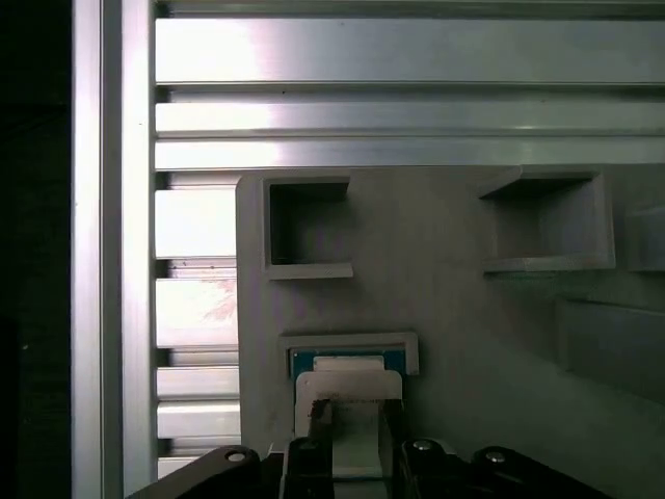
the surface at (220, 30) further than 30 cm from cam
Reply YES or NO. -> NO.
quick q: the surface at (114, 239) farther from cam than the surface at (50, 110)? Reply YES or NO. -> NO.
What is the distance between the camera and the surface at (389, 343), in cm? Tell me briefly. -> 16.9 cm or so.
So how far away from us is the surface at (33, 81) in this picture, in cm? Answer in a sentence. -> Its depth is about 97.5 cm.
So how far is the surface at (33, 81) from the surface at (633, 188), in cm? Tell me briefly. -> Best guess: 122.2 cm.
